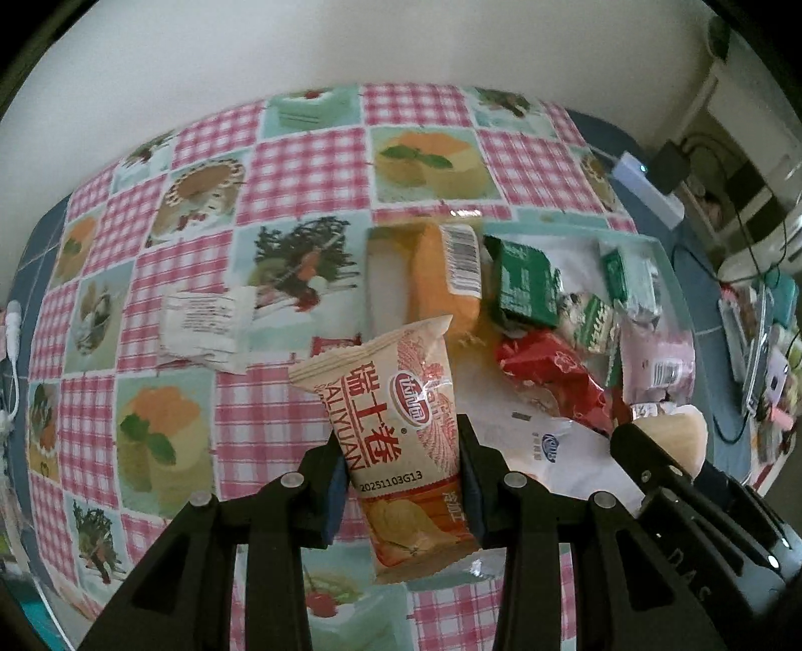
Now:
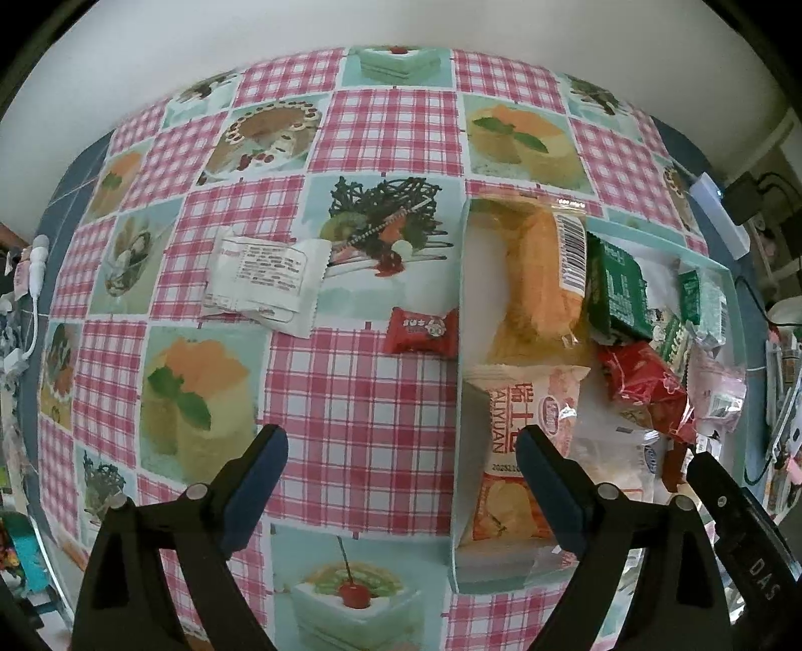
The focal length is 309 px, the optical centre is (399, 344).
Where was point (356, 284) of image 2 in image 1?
[280, 321]
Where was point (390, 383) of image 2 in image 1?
[316, 404]
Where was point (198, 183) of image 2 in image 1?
[146, 246]
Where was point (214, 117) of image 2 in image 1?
[156, 180]
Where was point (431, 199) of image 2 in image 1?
[341, 234]
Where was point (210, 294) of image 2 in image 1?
[163, 345]
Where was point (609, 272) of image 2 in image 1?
[507, 269]
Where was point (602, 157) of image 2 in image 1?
[511, 161]
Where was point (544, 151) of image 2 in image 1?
[449, 168]
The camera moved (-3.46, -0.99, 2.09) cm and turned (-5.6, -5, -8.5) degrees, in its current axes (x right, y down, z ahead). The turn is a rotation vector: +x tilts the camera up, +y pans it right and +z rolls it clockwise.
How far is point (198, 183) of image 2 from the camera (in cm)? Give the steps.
Same point in image 1: (146, 246)
Lens distortion: too large to triangulate
Estimated depth ≈ 21.4 cm
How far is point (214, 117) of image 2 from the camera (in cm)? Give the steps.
Same point in image 1: (156, 180)
Lens distortion: too large to triangulate
Estimated depth ≈ 23.0 cm
